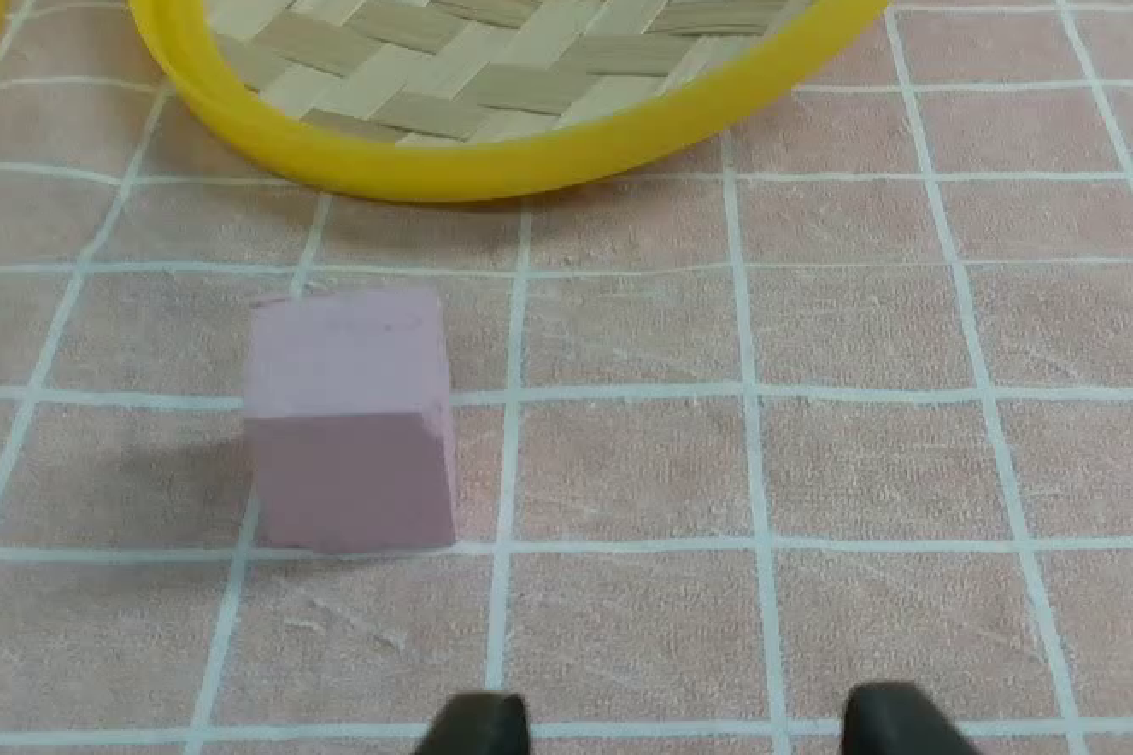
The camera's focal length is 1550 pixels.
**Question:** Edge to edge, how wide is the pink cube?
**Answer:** around 3.5 cm

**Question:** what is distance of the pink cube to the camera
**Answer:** around 26.3 cm

